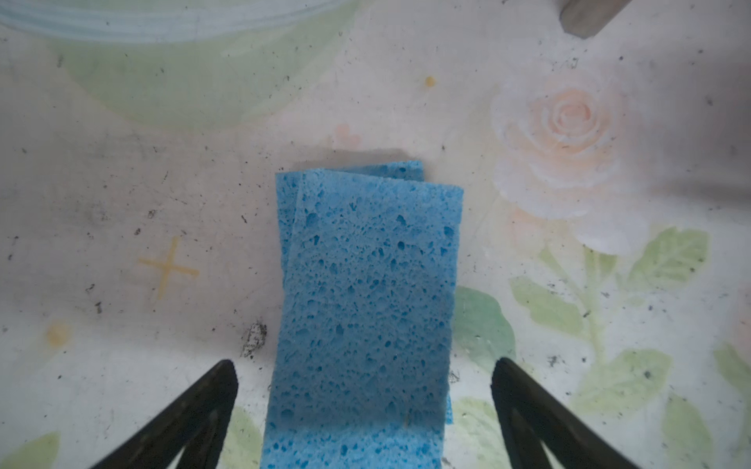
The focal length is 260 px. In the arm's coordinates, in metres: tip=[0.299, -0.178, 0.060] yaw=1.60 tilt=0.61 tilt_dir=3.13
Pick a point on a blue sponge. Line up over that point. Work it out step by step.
Blue sponge: at (361, 383)
Where the gripper would land: (362, 360)
Gap right in the image ≈ -0.001 m
Gap up in the image ≈ -0.009 m
Image right, in the arm's axes = (cos(yaw), sin(yaw)) = (cos(1.60), sin(1.60)) = (-0.029, 1.000)
Image up, in the arm's axes = (-sin(yaw), cos(yaw)) = (-1.000, -0.029)
Move = gap right × image right + gap up × image up = -0.001 × (-0.029, 1.000) + (-0.009) × (-1.000, -0.029) = (0.009, -0.001) m
Goal = tip + move = (0.299, -0.178) + (0.009, -0.001) = (0.308, -0.179) m
Length of the move = √(0.009² + (-0.001)²) = 0.009 m
Lined up to begin with (within 0.02 m)? 0.009 < 0.02, so yes
